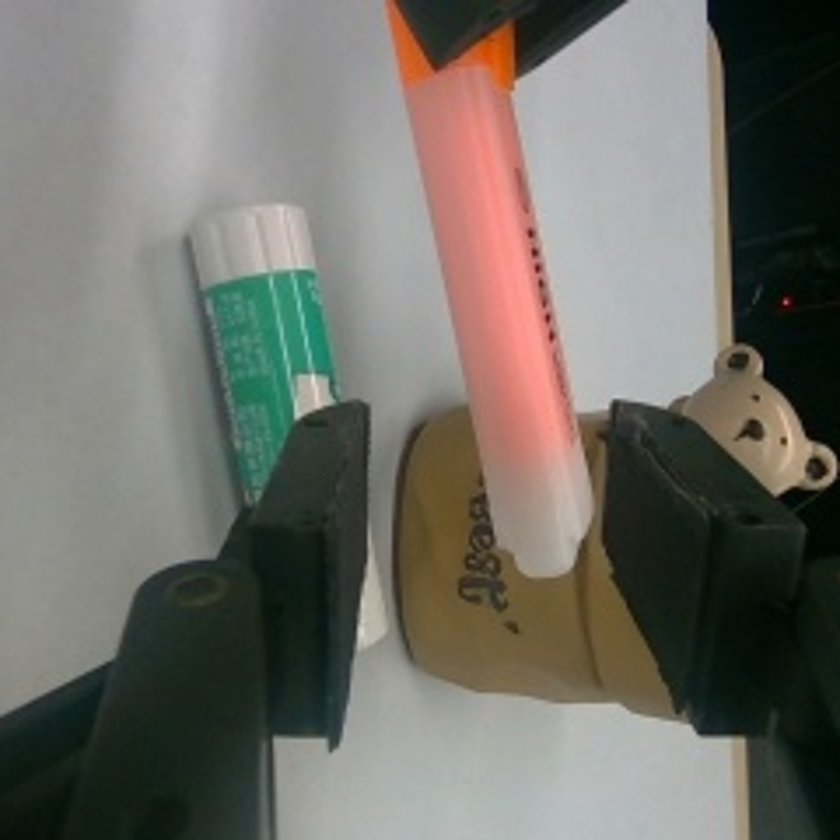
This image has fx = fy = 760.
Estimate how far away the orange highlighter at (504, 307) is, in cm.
11.7
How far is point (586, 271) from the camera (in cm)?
31.8
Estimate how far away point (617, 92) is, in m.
0.366
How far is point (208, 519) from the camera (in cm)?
16.3
